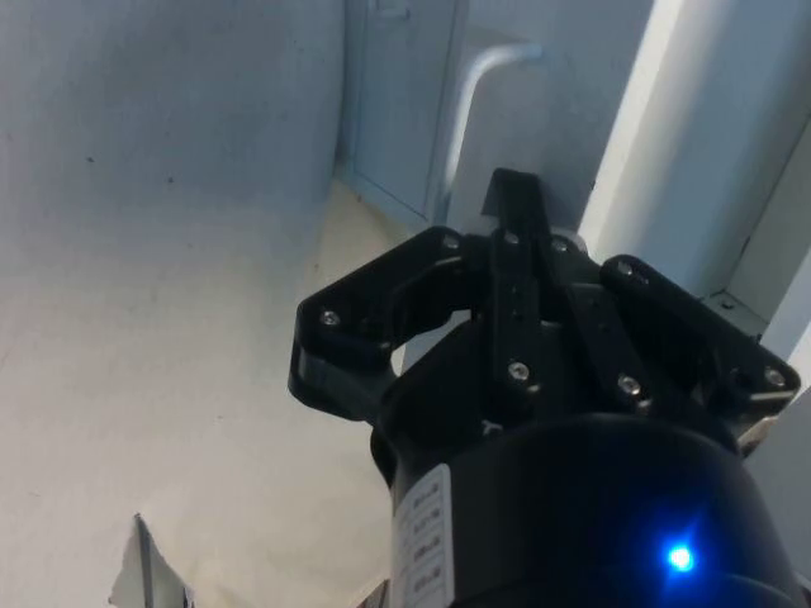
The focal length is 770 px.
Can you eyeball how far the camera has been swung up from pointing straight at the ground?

~57 deg.

